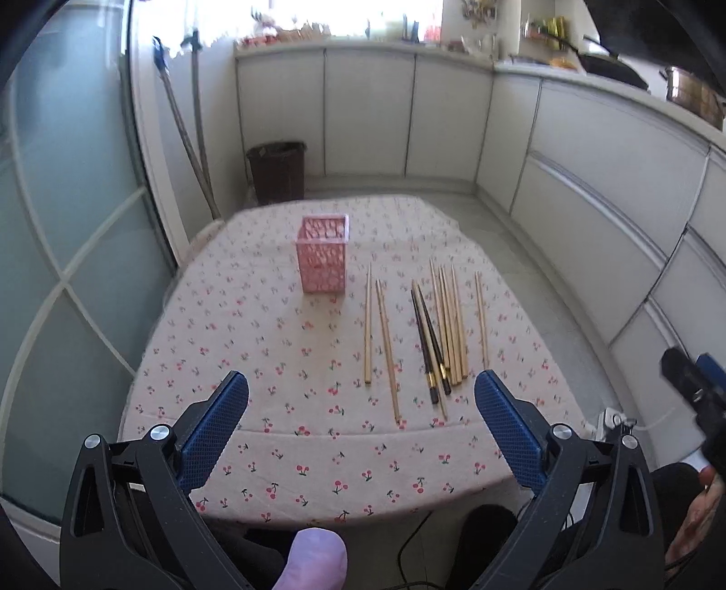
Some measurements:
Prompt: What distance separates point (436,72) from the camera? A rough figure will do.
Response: roughly 95 centimeters

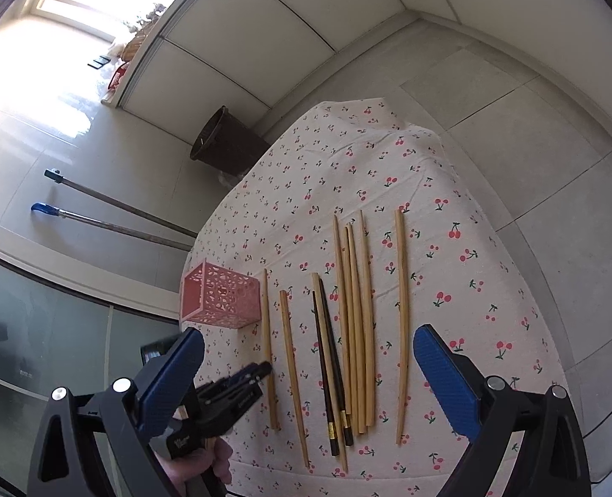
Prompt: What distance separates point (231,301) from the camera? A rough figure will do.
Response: roughly 35 centimeters

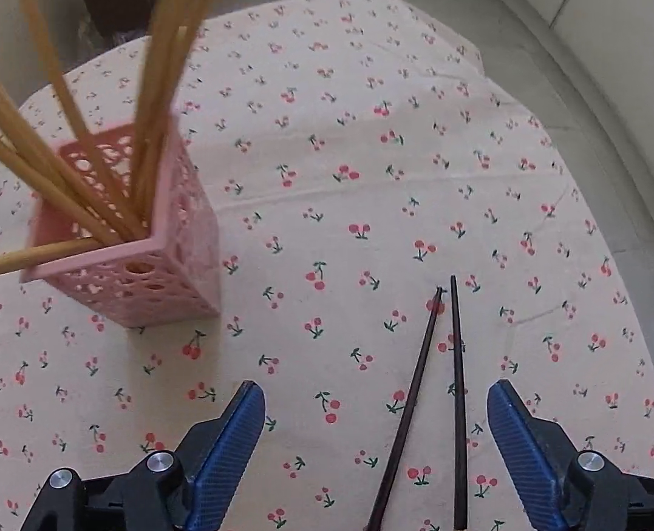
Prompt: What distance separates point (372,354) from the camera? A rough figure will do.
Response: roughly 21 centimeters

